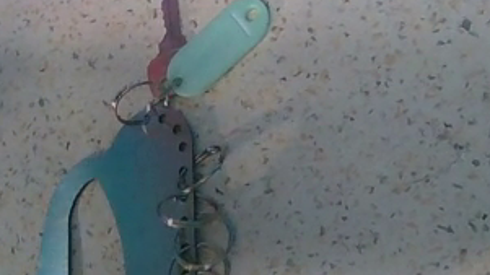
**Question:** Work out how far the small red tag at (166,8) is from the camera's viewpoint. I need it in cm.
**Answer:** 26.8cm or so.

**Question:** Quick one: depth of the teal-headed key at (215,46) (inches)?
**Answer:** It's roughly 10.0in from the lens.

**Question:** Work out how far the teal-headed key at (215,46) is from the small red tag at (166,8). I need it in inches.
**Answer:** I'd say 1.3in.

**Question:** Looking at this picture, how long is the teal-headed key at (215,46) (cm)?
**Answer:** Somewhere around 5.2cm.

